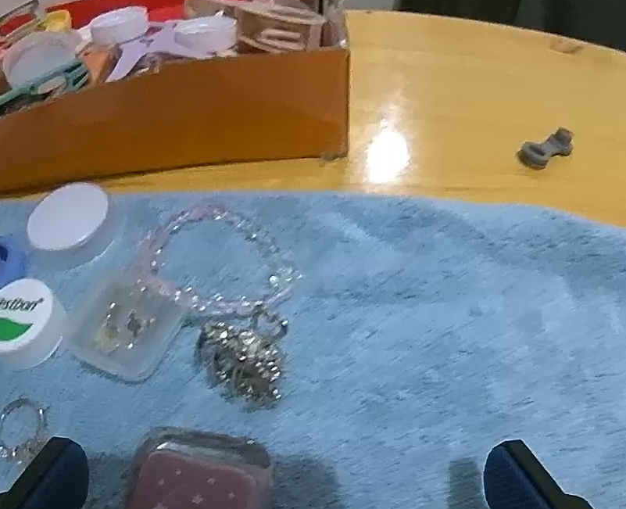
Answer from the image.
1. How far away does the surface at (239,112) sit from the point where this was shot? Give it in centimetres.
18.6
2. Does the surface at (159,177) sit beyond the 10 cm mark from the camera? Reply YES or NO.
YES
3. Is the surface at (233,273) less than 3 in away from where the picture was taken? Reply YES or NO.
NO
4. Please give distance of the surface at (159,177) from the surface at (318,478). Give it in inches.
5.9
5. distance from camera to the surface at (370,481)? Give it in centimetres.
11.7
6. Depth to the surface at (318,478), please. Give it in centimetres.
11.7
